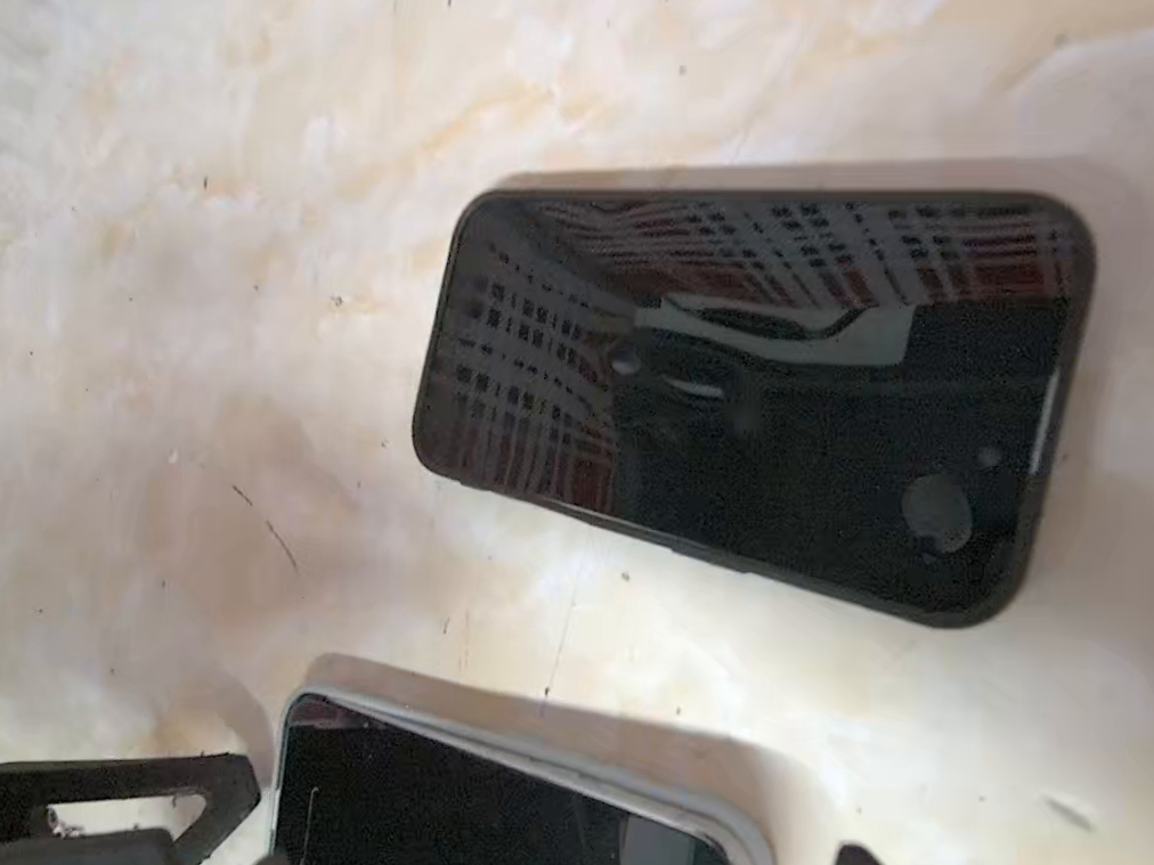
How far does the black phone at x=765, y=377 extend at its longest? A rough figure will do. around 15 cm
For this image, determine the depth of the black phone at x=765, y=377. A rough figure will do. 16 cm from the camera.
